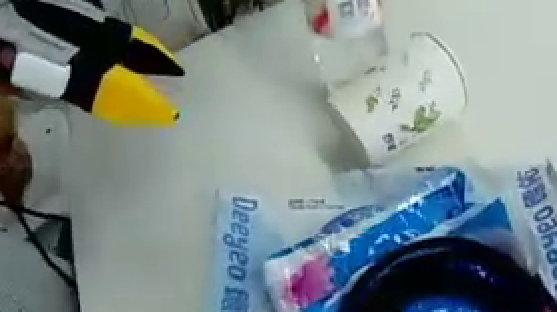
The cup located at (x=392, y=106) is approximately 53 mm in width.
